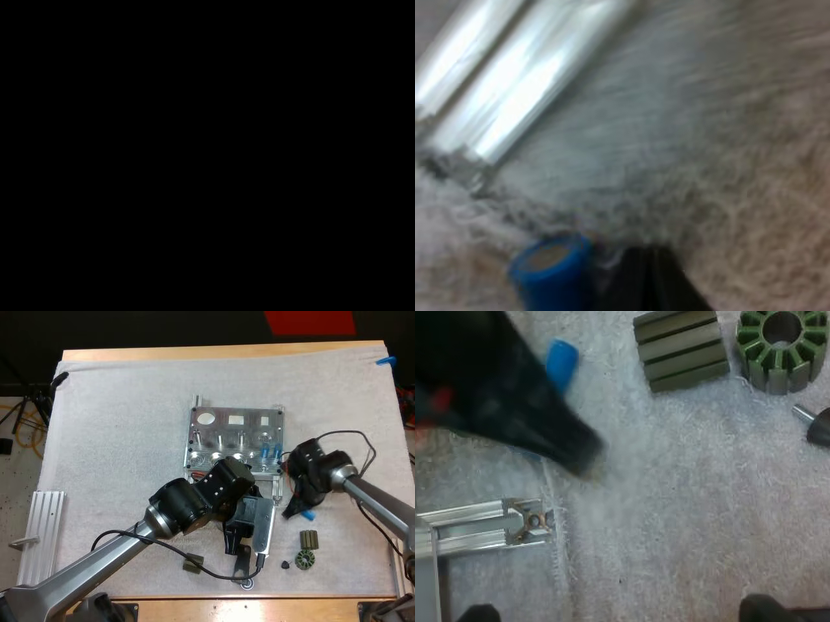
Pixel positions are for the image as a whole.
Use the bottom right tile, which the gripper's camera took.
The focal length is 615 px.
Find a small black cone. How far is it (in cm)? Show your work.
Pixel: (824, 426)
Endpoints: (819, 445), (821, 411)
Size in the image = √((821 - 819)² + (445 - 411)²) = 34 px
True size ≈ 1.6 cm
Depth = focal length × true size / size in the image = 615 × 1.6 / 34 = 28.9 cm
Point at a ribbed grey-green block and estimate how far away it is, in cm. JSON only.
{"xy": [682, 342], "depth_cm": 29.4}
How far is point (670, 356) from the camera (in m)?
0.30
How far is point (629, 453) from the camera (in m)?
0.33
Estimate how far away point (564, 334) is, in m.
0.35
